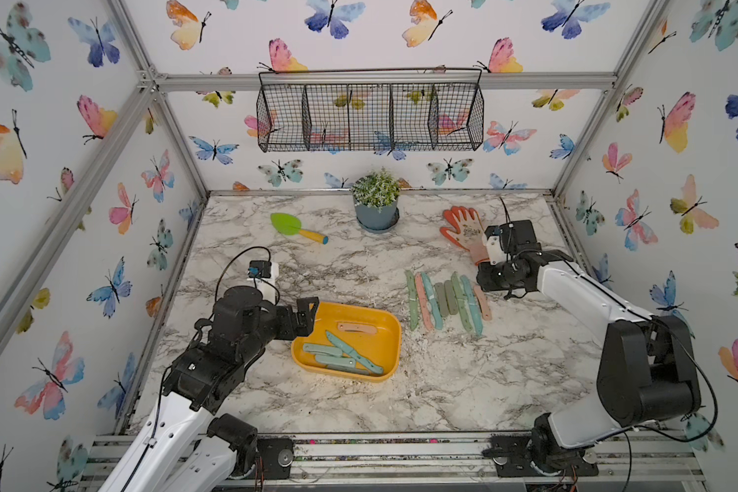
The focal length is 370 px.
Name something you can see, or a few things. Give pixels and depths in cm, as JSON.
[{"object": "teal ceramic sheathed knife", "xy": [428, 289], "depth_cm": 100.2}, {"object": "pink sheathed fruit knife", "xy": [420, 287], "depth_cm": 100.2}, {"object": "green sheathed fruit knife", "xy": [410, 273], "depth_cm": 103.7}, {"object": "potted green plant", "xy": [376, 194], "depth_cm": 101.2}, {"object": "sage green folding knife", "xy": [439, 291], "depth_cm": 100.1}, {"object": "aluminium base rail", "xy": [316, 459], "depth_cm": 76.4}]
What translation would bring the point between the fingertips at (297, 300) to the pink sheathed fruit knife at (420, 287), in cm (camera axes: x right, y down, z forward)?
28.8, 1.3, 24.6
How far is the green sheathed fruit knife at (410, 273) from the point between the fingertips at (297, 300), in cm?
38.7
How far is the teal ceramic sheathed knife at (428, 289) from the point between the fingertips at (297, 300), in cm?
39.6
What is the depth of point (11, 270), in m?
0.576
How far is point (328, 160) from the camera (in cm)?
119.2
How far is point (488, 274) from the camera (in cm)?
83.4
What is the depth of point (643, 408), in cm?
44.6
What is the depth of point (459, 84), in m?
0.943
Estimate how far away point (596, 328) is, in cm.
51.9
